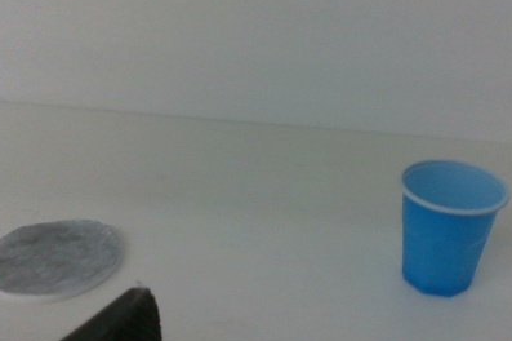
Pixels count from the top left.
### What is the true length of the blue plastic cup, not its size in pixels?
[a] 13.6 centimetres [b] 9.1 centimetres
[b] 9.1 centimetres

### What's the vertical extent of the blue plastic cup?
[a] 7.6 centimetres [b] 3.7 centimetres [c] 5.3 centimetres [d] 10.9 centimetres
[a] 7.6 centimetres

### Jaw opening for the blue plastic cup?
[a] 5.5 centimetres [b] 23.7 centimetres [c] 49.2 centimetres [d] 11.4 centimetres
[a] 5.5 centimetres

